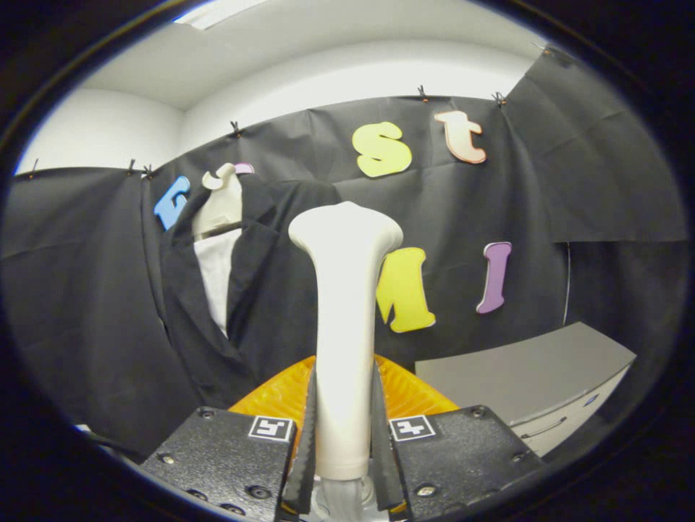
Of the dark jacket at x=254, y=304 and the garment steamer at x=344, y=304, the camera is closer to the garment steamer.
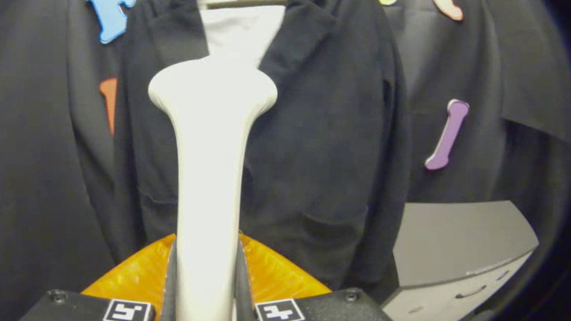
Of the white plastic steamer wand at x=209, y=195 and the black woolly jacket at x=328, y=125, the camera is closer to the white plastic steamer wand.
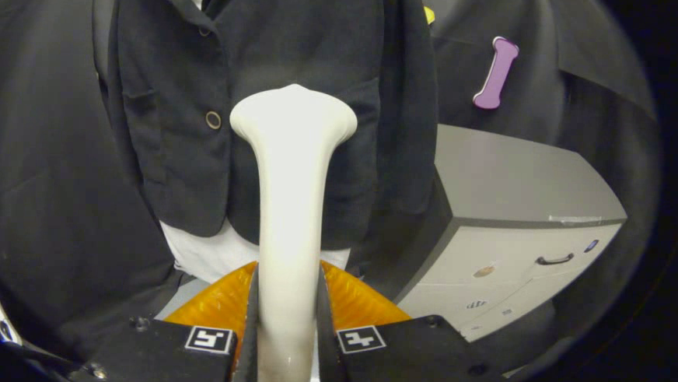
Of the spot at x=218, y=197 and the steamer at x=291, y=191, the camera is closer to the steamer at x=291, y=191.
